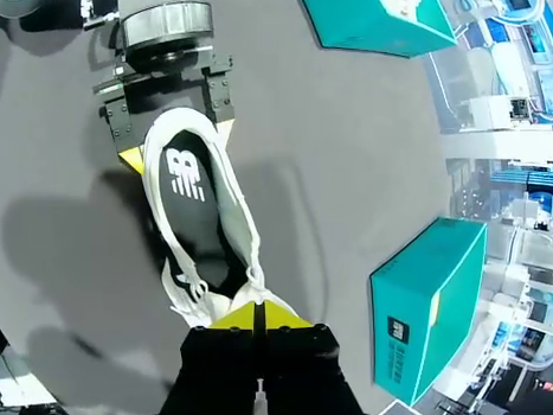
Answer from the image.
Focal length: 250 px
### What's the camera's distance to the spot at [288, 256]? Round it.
0.35 metres, roughly.

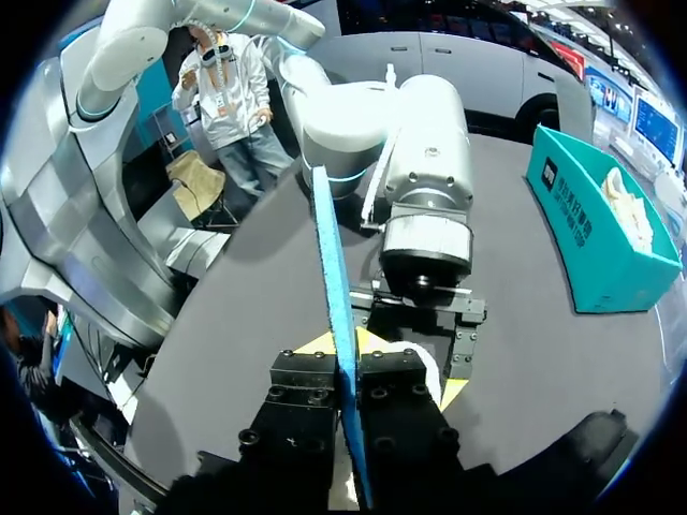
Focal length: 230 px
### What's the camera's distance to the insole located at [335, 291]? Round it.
0.10 metres, roughly.

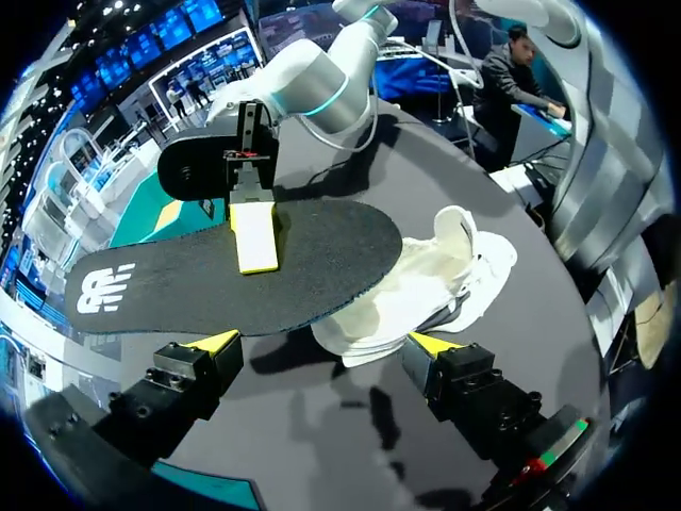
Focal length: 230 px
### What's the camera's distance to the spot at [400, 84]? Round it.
1.83 metres, roughly.

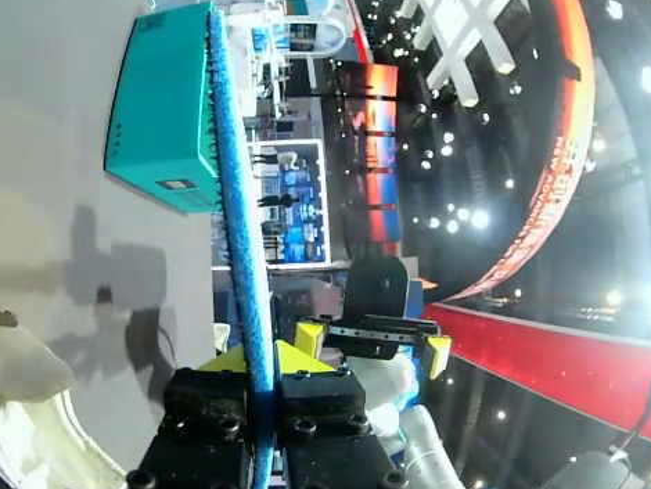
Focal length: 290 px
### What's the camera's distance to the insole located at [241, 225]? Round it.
0.07 metres, roughly.

